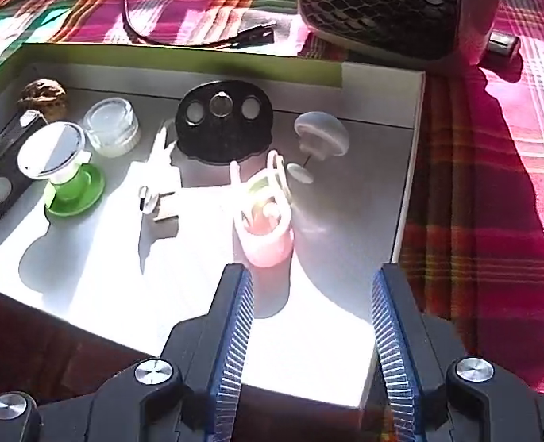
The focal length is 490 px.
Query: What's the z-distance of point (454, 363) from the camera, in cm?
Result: 8.2 cm.
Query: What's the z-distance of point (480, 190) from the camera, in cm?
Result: 20.0 cm.
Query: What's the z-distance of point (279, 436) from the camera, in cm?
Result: 13.9 cm.
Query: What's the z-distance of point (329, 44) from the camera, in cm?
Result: 27.1 cm.
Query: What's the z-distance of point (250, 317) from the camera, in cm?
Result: 11.1 cm.
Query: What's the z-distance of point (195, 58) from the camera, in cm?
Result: 23.1 cm.
